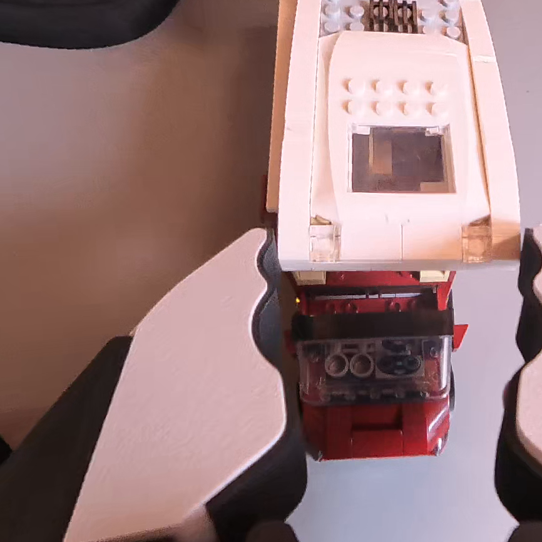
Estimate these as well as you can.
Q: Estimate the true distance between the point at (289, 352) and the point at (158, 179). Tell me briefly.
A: Estimated: 10.5 centimetres.
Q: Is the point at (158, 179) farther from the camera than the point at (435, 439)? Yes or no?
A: yes
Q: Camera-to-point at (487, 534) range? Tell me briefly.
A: I'd estimate 17.1 centimetres.
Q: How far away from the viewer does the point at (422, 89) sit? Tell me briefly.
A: Its depth is about 14.5 centimetres.
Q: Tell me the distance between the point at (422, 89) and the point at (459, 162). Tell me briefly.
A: Looks like 2.9 centimetres.
